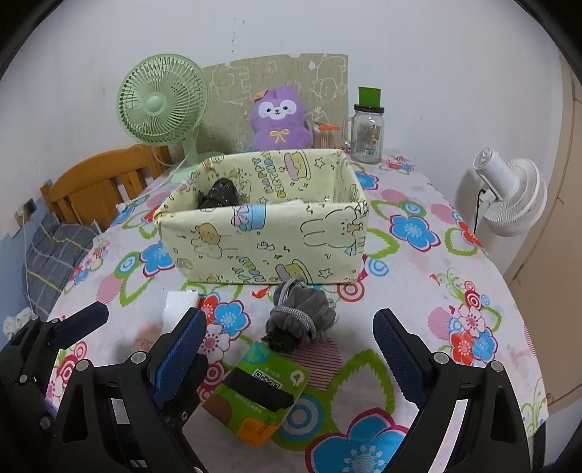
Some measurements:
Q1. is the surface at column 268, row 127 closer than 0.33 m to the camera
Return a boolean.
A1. False

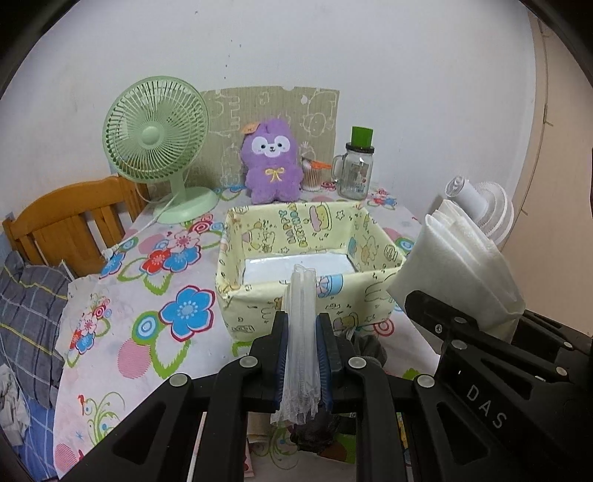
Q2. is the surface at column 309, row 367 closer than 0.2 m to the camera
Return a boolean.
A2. True

